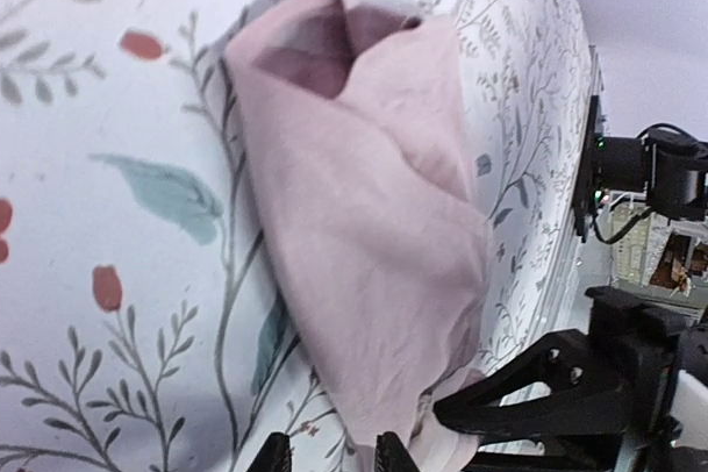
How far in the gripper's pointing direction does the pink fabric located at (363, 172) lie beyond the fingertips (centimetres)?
Something like 3.5 centimetres.

